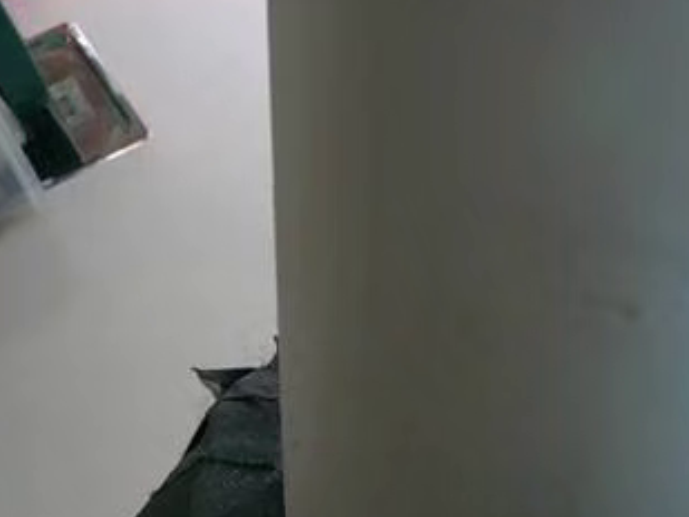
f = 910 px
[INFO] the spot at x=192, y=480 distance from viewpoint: 7 cm.
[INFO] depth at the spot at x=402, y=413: 6 cm.
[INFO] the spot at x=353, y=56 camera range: 5 cm.
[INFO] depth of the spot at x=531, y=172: 5 cm.
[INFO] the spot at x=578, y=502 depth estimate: 5 cm.
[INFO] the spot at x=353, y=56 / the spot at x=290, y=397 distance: 2 cm.
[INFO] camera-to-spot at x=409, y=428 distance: 6 cm.
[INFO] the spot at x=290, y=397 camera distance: 6 cm.
